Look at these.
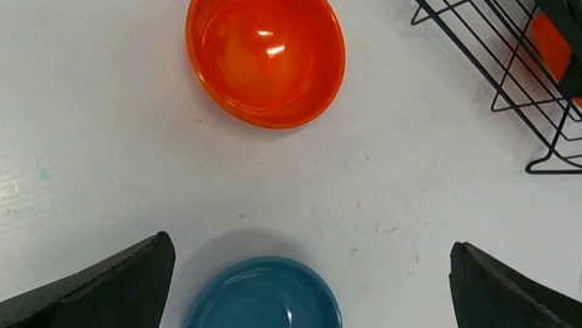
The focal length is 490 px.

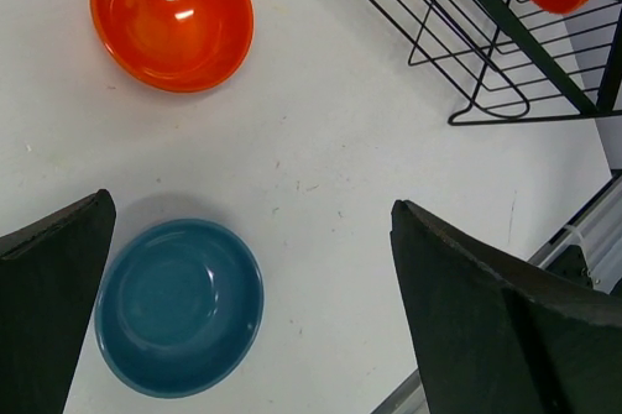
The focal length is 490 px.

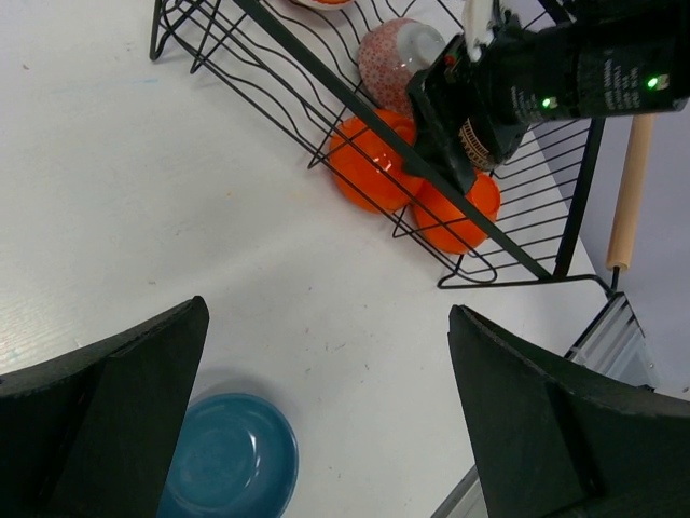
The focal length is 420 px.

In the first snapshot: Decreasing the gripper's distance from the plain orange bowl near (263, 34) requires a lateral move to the left.
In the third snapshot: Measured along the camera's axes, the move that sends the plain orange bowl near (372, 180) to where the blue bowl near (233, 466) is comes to 4.8 inches left, 9.9 inches down and 2.4 inches back.
